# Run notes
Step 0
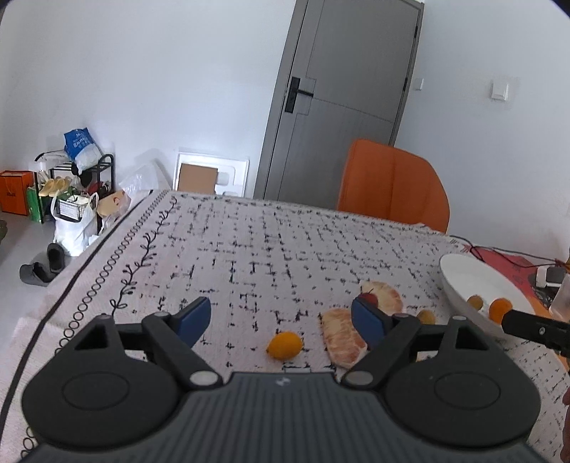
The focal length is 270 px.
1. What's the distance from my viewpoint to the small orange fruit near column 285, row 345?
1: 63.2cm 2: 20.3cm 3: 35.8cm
2
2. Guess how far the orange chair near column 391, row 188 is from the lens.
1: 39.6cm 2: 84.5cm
2
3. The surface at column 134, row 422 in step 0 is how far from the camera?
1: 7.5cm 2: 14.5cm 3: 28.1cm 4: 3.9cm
4
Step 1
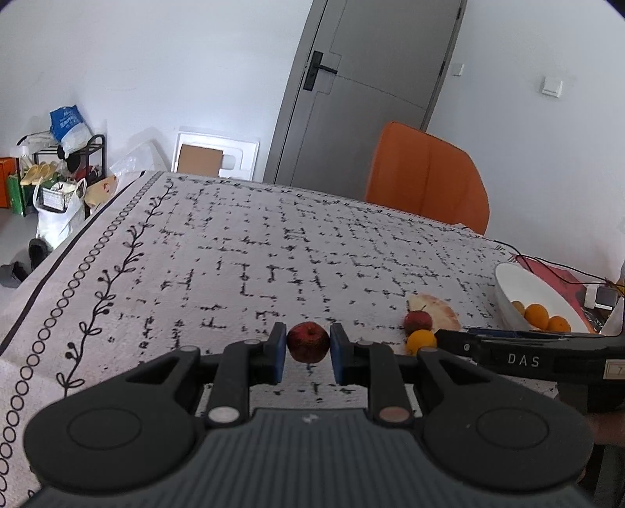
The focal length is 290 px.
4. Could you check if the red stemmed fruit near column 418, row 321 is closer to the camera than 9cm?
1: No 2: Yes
1
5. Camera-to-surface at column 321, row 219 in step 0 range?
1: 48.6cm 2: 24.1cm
1
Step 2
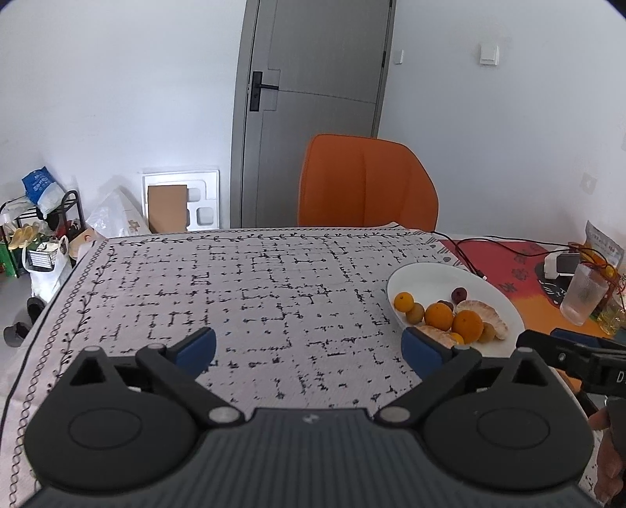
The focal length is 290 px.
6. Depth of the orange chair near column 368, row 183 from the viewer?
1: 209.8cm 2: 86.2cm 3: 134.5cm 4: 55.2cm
2
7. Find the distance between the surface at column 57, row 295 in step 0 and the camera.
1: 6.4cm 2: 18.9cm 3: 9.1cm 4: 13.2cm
2
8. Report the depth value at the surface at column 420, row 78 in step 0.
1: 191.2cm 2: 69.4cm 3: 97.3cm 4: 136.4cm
4
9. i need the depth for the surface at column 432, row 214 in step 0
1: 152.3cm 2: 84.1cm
2
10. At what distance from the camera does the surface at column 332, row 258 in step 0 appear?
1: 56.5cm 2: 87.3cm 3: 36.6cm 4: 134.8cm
3
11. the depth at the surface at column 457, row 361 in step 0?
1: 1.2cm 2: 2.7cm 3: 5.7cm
3
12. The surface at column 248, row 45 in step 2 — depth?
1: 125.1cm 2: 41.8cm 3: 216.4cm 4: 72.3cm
1
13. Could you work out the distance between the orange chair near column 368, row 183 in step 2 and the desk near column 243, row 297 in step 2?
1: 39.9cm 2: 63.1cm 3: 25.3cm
2
